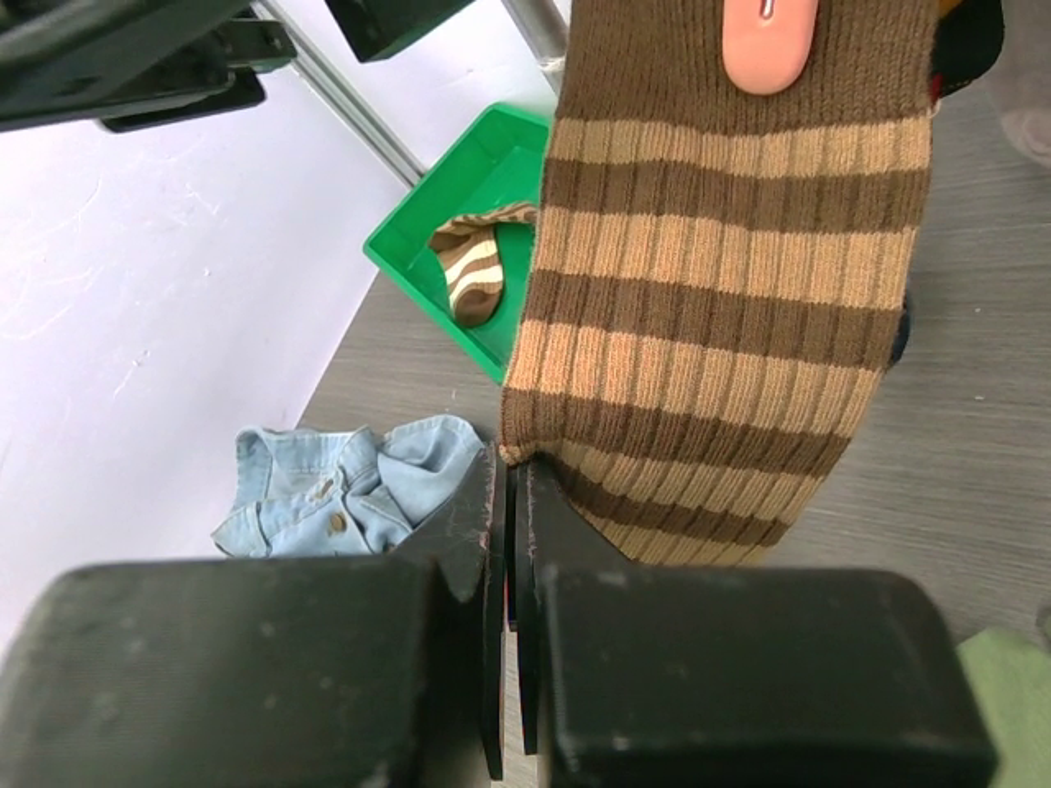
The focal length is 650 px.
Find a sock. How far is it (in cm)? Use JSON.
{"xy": [713, 307], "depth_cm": 12.4}
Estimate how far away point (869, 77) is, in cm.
11.1
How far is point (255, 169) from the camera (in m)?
0.791
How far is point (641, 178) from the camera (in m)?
0.123
